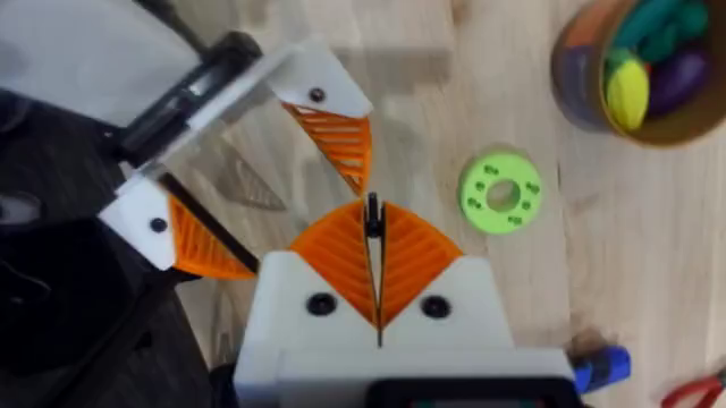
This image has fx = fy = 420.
Q: Identify whichever of the point at 540,34 and the screw @ 371,213 lies farther from the camera.
A: point at 540,34
Q: Distance of the point at 442,35 from the lens (millimeters)? A rough figure will do. Leave out the unit.
A: 403
Q: What distance is the point at 623,112 from the camera at (millimeters)? A rough figure will do. Leave out the unit.
A: 349
Q: What's the z-distance of the point at 334,322 from the camera (millimeters)? A rough figure will do. Leave out the unit.
A: 132
Q: How distant is the screw @ 371,213 from the point at 120,87 (millimeters)? A rough figure will do. Leave out the unit.
A: 132
